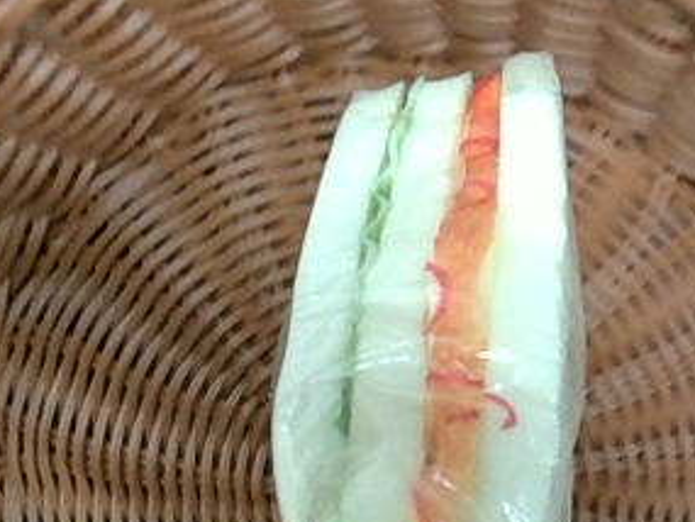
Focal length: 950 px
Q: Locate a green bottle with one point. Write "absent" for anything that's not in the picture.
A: absent
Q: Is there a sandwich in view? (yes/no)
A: Yes
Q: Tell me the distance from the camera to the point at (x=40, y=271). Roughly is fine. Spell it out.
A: Two hundred sixty millimetres
